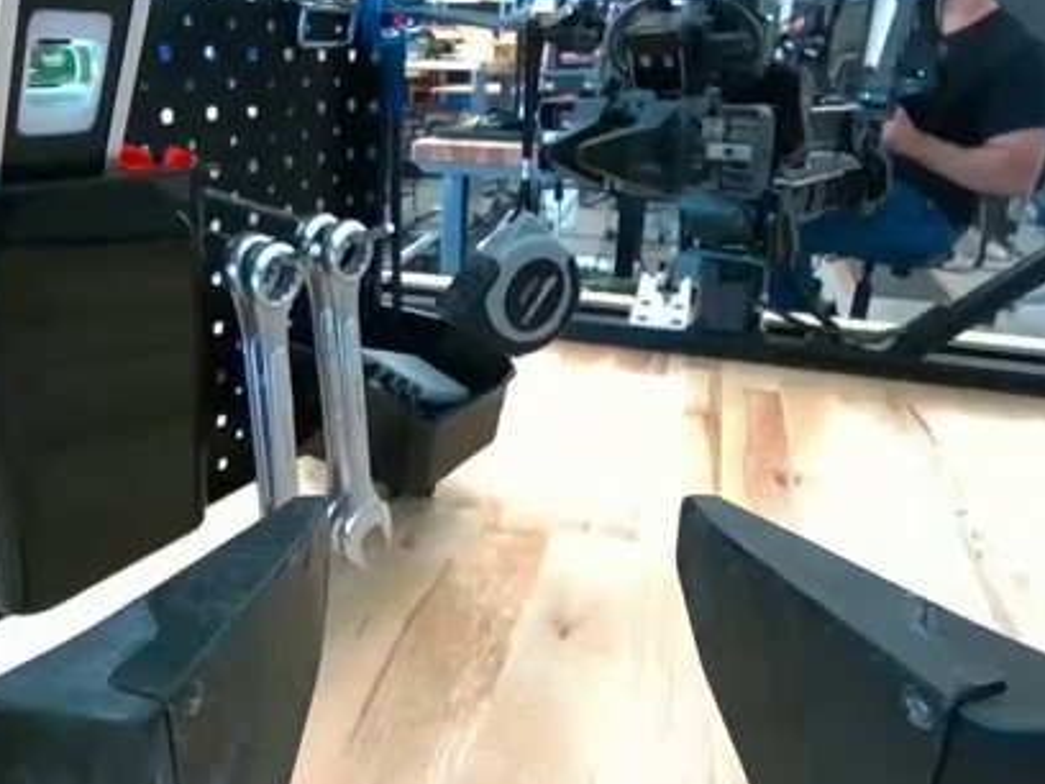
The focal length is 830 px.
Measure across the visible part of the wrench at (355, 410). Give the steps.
Real size ≈ 13.0 cm
Edge pixels: (334, 219), (370, 534)
Size in the image = √((370 − 334)² + (534 − 219)²) = 317 px
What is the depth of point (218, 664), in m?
0.066
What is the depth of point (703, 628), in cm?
9.8
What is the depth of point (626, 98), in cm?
57.3
